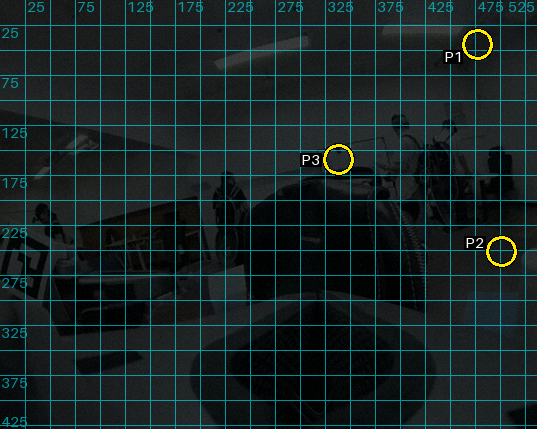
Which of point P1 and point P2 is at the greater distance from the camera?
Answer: Point P1
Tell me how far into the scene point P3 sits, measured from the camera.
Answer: 10.6ft
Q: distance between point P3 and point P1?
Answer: 12.4ft
